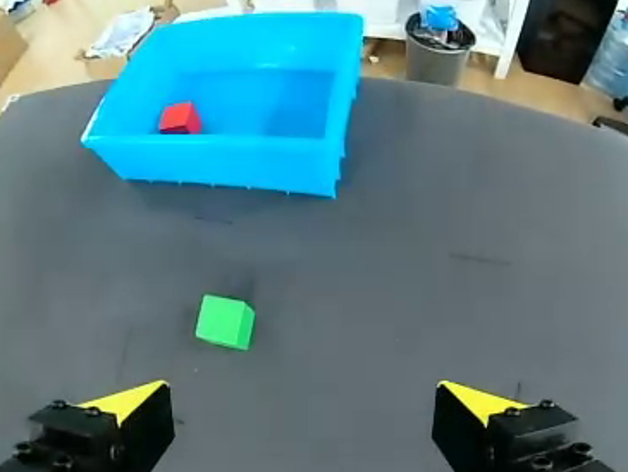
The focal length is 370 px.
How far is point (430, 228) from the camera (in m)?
0.267
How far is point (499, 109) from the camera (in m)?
0.303
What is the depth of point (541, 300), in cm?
23.5
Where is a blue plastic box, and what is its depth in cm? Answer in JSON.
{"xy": [267, 81], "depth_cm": 34.0}
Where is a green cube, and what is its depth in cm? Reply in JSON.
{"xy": [226, 319], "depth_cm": 22.9}
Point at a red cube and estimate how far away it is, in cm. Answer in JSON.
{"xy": [179, 118], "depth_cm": 29.9}
